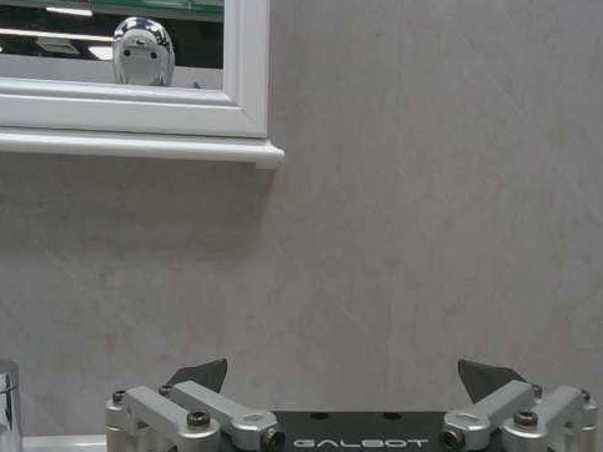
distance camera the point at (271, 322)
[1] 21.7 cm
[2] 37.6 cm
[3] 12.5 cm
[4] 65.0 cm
[4]
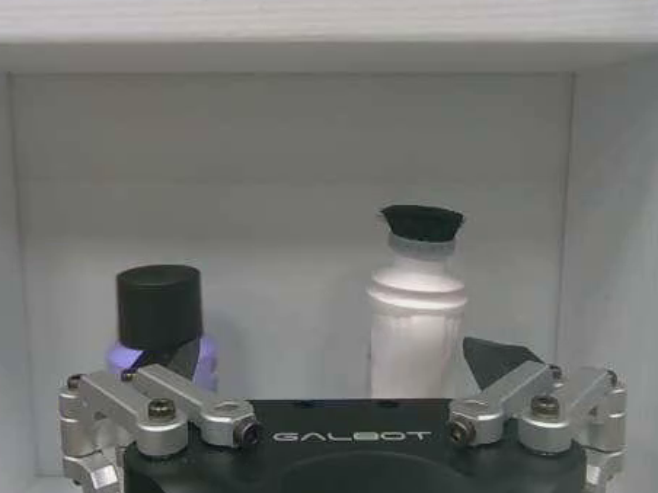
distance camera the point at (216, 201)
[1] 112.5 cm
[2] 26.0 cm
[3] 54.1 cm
[2]
